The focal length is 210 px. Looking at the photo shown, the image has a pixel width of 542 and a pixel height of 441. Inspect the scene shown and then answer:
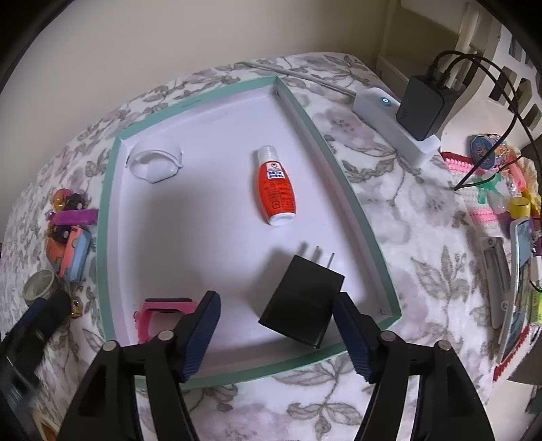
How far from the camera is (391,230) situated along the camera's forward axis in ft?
0.547

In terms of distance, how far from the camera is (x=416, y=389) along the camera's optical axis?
0.117 m

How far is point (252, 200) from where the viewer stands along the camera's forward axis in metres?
0.180

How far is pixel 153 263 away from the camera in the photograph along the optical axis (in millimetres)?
167

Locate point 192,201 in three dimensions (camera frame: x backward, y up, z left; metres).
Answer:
(-0.184, 0.036, 0.078)

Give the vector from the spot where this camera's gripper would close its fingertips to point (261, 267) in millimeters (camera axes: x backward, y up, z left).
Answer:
(-32, 14, 12)

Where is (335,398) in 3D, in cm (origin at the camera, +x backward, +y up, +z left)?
(-12.5, -12.6, -4.8)

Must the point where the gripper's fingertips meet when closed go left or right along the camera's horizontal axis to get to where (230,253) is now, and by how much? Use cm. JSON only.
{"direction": "left", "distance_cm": 3.7}

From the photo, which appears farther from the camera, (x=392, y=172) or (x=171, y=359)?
(x=392, y=172)

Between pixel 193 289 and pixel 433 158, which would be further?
pixel 433 158

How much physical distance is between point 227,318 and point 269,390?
6.8cm

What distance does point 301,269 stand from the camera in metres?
0.133

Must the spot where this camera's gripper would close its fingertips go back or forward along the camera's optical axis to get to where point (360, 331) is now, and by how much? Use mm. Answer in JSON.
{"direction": "back", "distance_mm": 50}

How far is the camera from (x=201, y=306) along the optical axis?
9.7 cm

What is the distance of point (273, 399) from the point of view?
129 mm

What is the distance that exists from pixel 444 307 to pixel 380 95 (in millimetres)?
250

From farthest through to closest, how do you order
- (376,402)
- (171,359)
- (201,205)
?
1. (201,205)
2. (171,359)
3. (376,402)

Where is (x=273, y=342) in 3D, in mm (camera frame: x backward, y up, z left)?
(-143, -77, 1)

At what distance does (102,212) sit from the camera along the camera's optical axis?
0.160 metres

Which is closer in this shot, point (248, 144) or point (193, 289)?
point (193, 289)

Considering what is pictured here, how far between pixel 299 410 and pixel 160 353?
12.8 cm

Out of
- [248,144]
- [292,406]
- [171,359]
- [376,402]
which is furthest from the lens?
[248,144]

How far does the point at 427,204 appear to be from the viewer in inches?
6.78

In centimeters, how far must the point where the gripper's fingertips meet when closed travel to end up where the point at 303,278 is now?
2.1

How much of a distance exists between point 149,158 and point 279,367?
234 mm

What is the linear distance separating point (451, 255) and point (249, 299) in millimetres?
199

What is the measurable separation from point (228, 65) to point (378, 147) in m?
0.307
